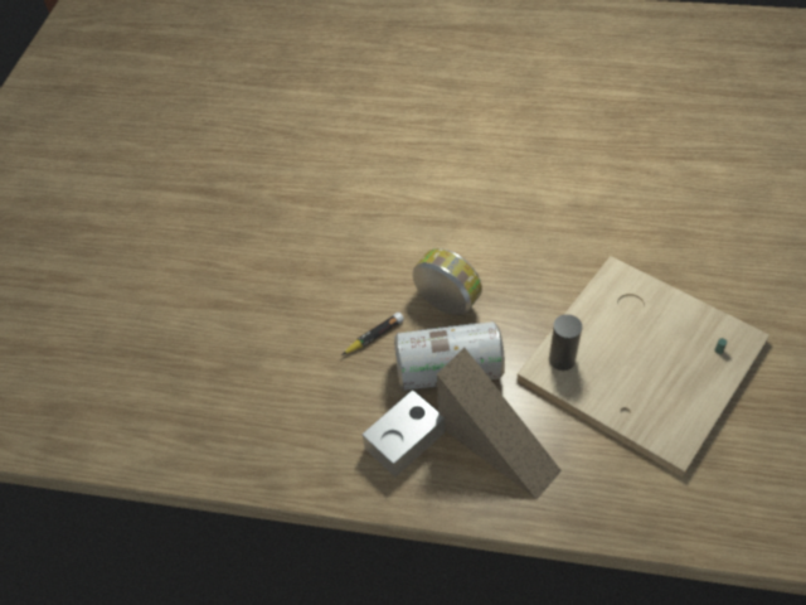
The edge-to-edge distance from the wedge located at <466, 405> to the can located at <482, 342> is 0.8cm.
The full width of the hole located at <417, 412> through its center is 1.9cm.
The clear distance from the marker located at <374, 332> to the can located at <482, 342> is 3.7cm.
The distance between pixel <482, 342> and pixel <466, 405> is 9.5cm.
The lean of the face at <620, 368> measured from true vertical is 90 deg.
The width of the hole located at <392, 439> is 2.5cm.
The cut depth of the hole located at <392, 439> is 0.5cm.
